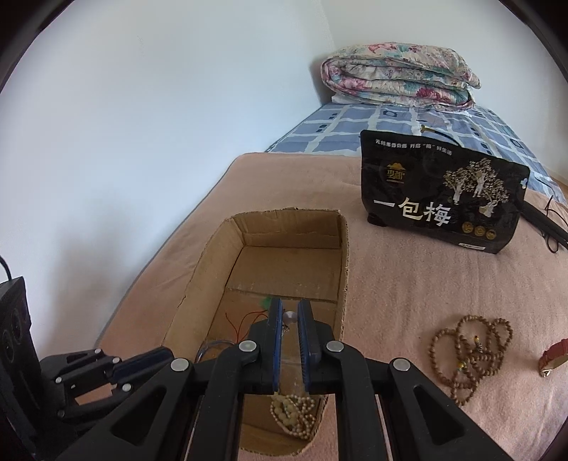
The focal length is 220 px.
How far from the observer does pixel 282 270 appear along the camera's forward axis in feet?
0.958

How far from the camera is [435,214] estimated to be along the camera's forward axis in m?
0.239

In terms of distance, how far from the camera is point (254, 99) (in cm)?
55.1

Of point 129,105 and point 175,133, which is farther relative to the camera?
point 175,133

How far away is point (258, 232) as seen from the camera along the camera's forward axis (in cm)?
31.8

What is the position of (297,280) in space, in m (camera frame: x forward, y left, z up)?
(0.277, -0.015, -0.044)

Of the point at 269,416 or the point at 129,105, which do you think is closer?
the point at 269,416

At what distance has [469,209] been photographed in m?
0.203

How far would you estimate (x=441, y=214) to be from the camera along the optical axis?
0.767 feet

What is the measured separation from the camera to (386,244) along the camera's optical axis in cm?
28.4

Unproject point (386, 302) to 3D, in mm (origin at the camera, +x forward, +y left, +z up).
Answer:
(229, -116, -66)

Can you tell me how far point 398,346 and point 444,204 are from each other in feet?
0.609

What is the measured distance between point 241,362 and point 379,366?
0.174ft

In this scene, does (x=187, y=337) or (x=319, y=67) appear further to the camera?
(x=319, y=67)

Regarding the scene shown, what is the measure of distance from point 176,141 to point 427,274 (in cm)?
52.1

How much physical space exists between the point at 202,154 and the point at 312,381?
1.718ft

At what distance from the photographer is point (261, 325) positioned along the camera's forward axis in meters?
0.098

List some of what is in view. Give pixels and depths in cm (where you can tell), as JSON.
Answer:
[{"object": "brown wooden bead strand", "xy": [469, 355]}, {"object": "black snack bag", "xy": [444, 199], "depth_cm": 22.1}, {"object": "pearl beads", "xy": [295, 413], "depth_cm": 15.8}, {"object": "red watch strap", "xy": [554, 356]}, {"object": "folded floral quilt", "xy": [401, 76], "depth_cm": 63.2}, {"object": "black cable", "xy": [550, 227]}]
